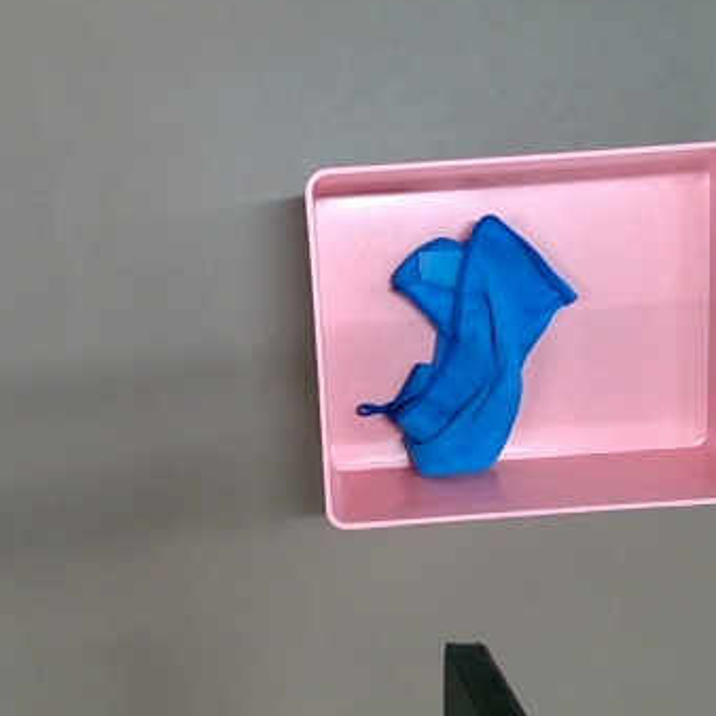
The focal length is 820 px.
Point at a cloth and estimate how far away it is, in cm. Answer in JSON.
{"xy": [490, 295], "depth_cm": 60.5}
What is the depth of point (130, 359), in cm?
64.2
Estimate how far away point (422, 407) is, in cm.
62.0
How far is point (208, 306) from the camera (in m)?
0.633
